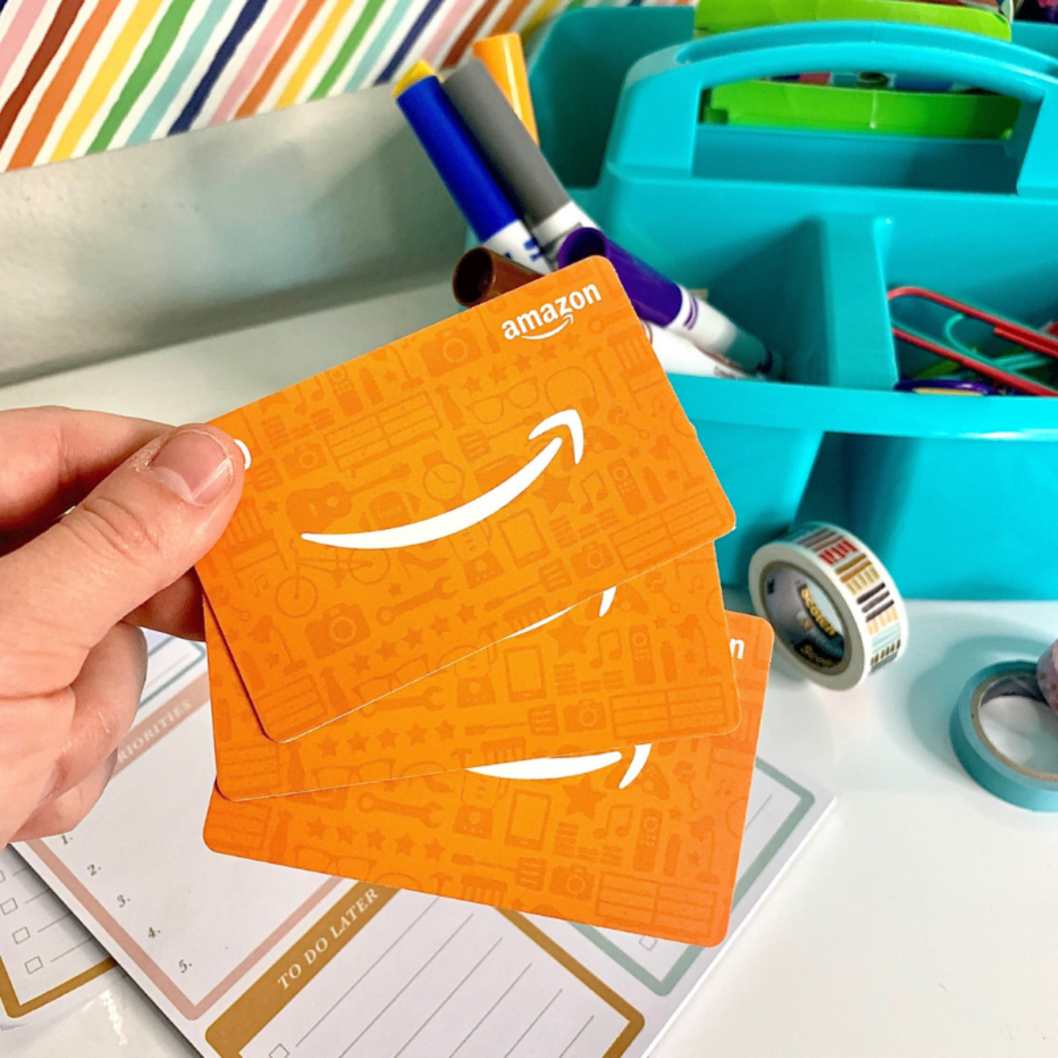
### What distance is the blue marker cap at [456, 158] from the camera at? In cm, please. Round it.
about 38 centimeters

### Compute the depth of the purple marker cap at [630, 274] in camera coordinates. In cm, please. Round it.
about 37 centimeters

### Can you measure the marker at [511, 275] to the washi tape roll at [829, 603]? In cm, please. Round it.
about 13 centimeters

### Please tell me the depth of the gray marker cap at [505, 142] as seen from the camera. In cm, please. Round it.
about 38 centimeters

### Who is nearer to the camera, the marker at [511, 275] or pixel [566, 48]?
the marker at [511, 275]

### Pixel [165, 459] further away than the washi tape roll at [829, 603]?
nope

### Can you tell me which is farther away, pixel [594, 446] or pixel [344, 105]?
pixel [344, 105]

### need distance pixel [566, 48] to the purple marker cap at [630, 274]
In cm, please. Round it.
about 14 centimeters

